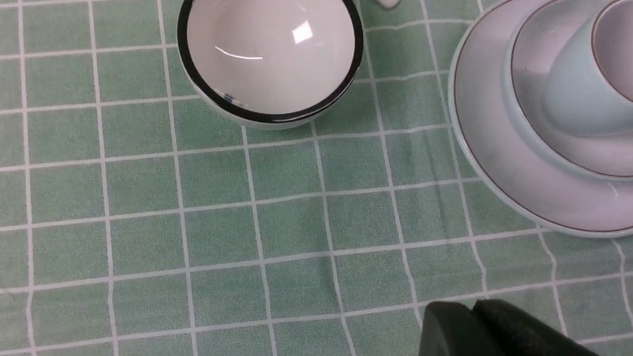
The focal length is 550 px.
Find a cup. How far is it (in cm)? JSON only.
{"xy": [590, 100], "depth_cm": 32.3}
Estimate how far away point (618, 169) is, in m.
0.36
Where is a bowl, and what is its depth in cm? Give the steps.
Position in the image: (269, 30)
Edges: (179, 54), (362, 54)
Span in the image = 362 - 179 = 183 px
True span ≈ 11.1 cm
Distance from the camera = focal length × true span / span in the image = 550 × 11.1 / 183 = 33.4 cm
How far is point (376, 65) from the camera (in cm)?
39.4
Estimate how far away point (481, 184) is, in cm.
37.8
